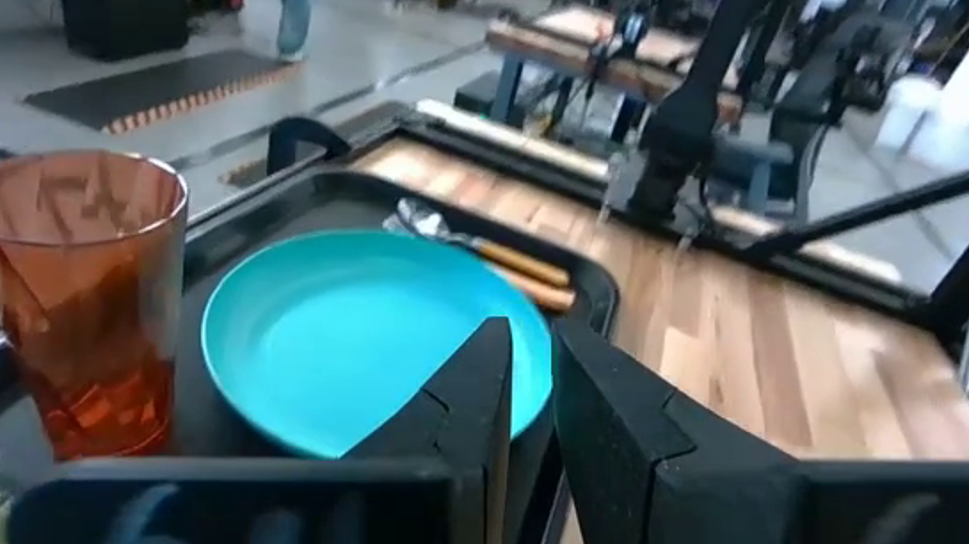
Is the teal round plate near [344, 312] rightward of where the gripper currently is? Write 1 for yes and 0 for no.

0

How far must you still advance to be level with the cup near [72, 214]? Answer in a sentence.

In the pointing direction, the distance still to close between the jaws and the cup is 0.182m.

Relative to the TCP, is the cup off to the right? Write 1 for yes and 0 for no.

0

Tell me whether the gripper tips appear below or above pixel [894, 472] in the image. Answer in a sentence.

In the image, the gripper tips are above pixel [894, 472].

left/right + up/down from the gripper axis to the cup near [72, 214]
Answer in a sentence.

Aligning the claw with the cup near [72, 214] in the tool frame takes 0.221m left and 0.029m down.

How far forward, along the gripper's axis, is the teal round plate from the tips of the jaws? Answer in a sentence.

Looking down the gripper's axis, the fingertips are behind the teal round plate by 0.323m.

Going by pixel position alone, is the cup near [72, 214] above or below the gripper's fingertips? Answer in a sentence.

In the camera image, the cup near [72, 214] is above the gripper's fingertips.

